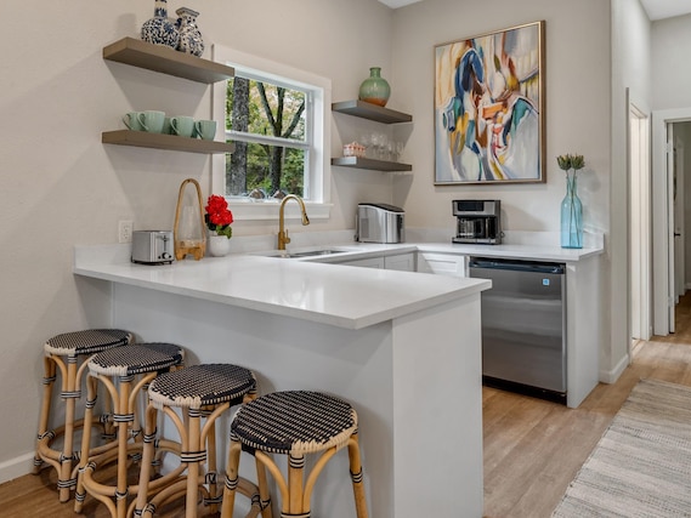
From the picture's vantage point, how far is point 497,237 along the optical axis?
3.55 m

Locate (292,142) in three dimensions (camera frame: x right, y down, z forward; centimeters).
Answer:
(-37, -81, 344)

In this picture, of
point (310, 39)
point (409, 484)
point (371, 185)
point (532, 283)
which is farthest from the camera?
point (371, 185)

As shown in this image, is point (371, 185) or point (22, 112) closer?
point (22, 112)

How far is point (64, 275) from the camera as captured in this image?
2258 millimetres

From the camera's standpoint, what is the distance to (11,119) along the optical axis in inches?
81.1

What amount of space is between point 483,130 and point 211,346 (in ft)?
8.83

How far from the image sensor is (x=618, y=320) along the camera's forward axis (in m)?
3.38

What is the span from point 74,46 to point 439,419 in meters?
2.22

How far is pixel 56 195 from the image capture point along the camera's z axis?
221 centimetres

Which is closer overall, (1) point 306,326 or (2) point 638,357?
(1) point 306,326

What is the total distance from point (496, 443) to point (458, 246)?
1.44 m

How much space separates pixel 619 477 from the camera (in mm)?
2065

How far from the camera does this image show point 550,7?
3.37m

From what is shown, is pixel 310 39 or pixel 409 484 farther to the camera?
pixel 310 39

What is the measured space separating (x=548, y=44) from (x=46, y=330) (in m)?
3.48

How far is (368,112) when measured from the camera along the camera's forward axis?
3731 millimetres

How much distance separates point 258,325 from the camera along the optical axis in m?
1.70

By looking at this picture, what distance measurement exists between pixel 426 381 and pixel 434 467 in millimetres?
281

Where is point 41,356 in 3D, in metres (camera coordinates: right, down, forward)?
(-1.34, 0.43, 2.19)

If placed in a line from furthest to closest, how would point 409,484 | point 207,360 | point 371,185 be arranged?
point 371,185 > point 207,360 > point 409,484

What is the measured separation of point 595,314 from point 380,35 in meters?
2.75

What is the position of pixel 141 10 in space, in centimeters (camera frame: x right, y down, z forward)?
(-102, -124, 247)
